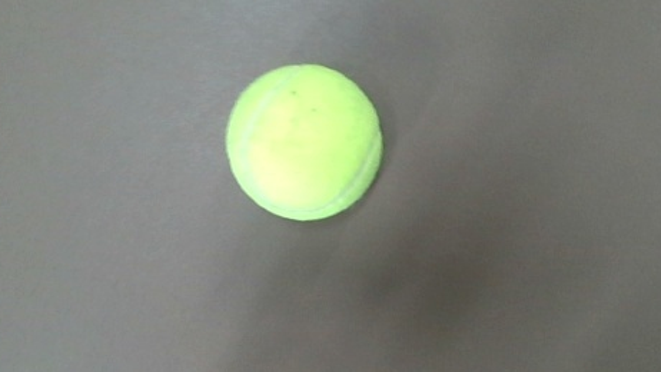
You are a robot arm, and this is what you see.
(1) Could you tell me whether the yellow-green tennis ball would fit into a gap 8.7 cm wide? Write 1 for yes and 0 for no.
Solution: 1
